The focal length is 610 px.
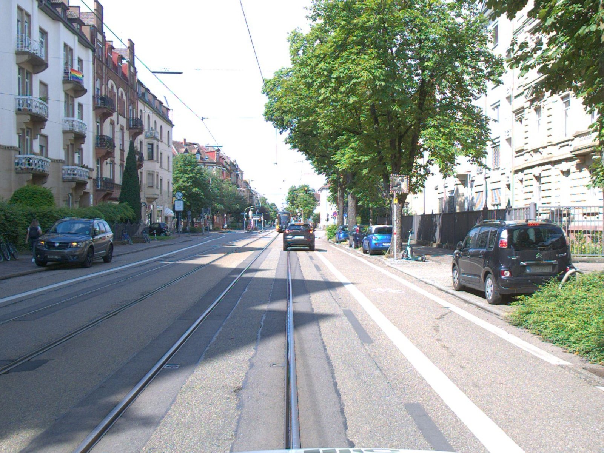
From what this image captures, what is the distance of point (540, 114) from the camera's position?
3590 centimetres

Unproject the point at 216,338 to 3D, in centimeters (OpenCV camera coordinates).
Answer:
(-116, 145, 838)

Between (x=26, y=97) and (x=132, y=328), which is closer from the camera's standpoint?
(x=132, y=328)

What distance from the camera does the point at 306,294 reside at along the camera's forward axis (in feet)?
43.6

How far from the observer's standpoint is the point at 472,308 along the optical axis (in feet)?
38.6

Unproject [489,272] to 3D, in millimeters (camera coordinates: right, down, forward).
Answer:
(3800, 895, 12263)

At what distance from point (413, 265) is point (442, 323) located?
13.3 meters

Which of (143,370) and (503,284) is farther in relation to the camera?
(503,284)

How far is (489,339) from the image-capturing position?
8.69m

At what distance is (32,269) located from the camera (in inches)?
835

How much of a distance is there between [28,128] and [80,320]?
1333 inches

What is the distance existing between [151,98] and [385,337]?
74548 mm

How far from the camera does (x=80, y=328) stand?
364 inches

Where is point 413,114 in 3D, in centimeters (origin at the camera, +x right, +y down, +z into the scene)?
(454, -436, 2471)

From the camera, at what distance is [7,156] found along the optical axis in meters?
37.5

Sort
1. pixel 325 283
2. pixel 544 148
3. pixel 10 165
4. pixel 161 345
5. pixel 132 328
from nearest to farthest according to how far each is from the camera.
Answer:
pixel 161 345
pixel 132 328
pixel 325 283
pixel 544 148
pixel 10 165

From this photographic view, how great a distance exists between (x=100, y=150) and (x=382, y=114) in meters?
34.1

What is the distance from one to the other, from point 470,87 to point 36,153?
29.8 metres

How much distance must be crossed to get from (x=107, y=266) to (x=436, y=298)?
1445cm

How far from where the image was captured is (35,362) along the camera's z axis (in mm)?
7008

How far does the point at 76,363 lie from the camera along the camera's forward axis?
6865 millimetres

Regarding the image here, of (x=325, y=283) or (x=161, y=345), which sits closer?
(x=161, y=345)

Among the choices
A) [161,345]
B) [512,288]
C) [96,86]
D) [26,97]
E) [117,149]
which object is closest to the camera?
[161,345]
